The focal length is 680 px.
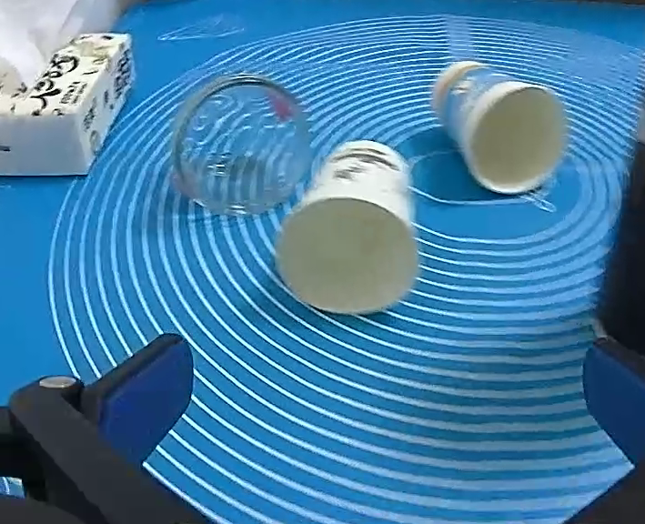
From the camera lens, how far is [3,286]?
1.196ft

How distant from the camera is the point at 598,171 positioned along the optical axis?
42.1 cm

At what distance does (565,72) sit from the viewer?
53.0 centimetres

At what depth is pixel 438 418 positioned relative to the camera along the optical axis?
0.29 metres

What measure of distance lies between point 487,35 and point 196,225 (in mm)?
349

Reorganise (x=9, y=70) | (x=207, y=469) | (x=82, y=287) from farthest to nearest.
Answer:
(x=9, y=70)
(x=82, y=287)
(x=207, y=469)

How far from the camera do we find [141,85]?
0.55 meters

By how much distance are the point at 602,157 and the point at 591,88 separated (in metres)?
0.11

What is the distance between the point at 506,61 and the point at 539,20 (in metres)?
0.11

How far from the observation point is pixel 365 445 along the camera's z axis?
284 mm

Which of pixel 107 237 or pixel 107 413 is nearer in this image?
pixel 107 413

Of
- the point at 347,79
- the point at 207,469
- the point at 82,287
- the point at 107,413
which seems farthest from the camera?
the point at 347,79

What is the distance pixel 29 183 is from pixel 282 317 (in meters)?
0.22

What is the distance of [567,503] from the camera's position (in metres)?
0.25

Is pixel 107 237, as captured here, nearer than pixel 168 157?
Yes

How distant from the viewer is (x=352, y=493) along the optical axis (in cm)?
26.7

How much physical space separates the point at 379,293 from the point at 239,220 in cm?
11.3

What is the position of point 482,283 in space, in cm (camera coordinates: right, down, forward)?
(8.4, 1.2, 35.2)

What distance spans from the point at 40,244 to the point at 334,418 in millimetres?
216

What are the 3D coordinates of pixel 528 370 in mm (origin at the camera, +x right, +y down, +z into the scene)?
(95, 52, 307)

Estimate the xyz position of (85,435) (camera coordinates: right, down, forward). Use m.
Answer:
(-0.032, 0.024, 0.085)

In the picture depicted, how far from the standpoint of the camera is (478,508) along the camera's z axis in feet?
0.84

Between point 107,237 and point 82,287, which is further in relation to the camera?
point 107,237
